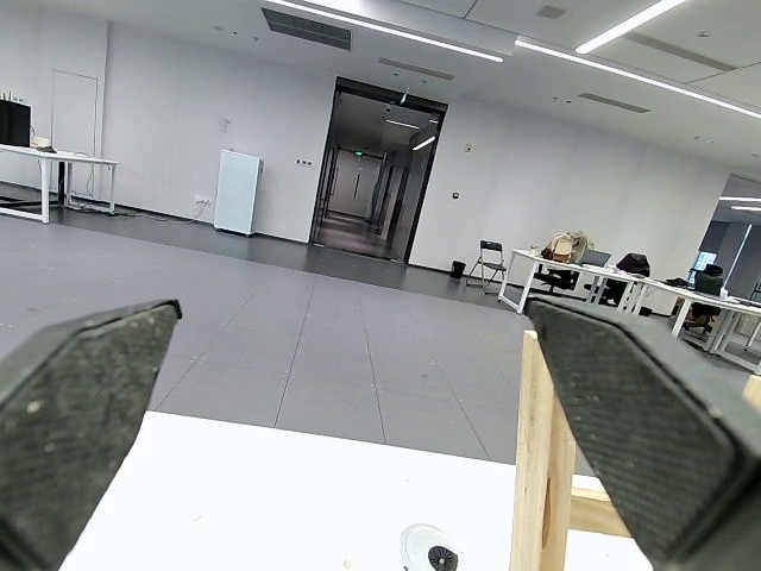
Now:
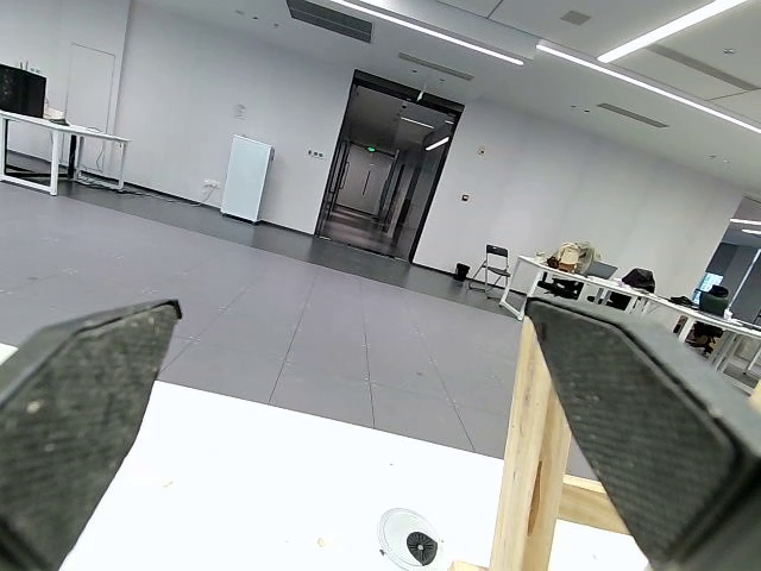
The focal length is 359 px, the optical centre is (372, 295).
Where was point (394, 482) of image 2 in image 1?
[410, 497]
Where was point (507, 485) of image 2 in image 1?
[519, 501]
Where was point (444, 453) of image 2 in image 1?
[456, 464]
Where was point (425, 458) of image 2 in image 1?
[438, 470]
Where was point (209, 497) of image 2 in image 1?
[237, 529]
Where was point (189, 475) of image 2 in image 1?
[215, 508]
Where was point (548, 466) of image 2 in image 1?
[557, 482]
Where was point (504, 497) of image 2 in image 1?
[518, 512]
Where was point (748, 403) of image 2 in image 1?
on the gripper
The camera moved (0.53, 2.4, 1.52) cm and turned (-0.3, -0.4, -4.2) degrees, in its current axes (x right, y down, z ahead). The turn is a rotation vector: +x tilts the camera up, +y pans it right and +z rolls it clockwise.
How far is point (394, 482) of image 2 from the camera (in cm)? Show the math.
Same point in image 1: (410, 497)
Lens distortion: small
With the camera's turn undone = (410, 497) rotated by (0.3, 0.4, 4.2) degrees = (398, 497)
Disparity in y = 497 - 482 = 15 px
Pixels from centre = 497 - 295 = 202 px
Depth = (focal length × move down - pixels from centre × move ahead) / disparity = (359 × 2.4 - 202 × 1.52) / 15 = (861.6 - 307.04) / 15 = 554.56 / 15 = 37.0 cm
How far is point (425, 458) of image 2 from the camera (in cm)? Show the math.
Same point in image 1: (438, 470)
Lens distortion: small
With the camera's turn undone = (438, 470) rotated by (0.3, 0.4, 4.2) degrees = (428, 472)
Disparity in y = 472 - 458 = 14 px
Pixels from centre = 472 - 295 = 177 px
Depth = (focal length × move down - pixels from centre × move ahead) / disparity = (359 × 2.4 - 177 × 1.52) / 14 = (861.6 - 269.04) / 14 = 592.56 / 14 = 42.3 cm
